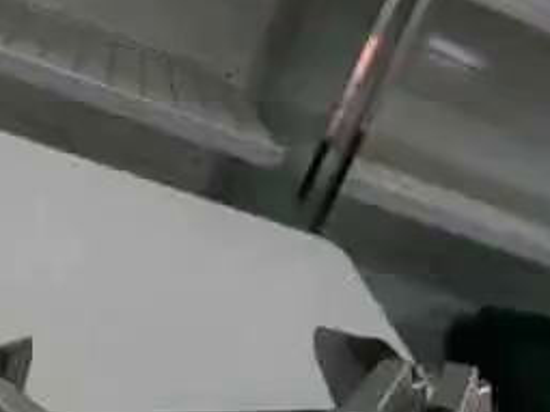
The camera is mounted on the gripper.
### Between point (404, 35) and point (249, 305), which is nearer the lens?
point (249, 305)

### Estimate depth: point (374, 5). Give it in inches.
~41.6 inches

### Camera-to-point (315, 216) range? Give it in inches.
~44.4 inches

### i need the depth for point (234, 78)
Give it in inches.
~58.7 inches

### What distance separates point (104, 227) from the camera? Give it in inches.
~19.1 inches

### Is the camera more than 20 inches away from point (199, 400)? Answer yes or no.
no

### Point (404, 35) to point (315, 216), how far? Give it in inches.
~11.6 inches

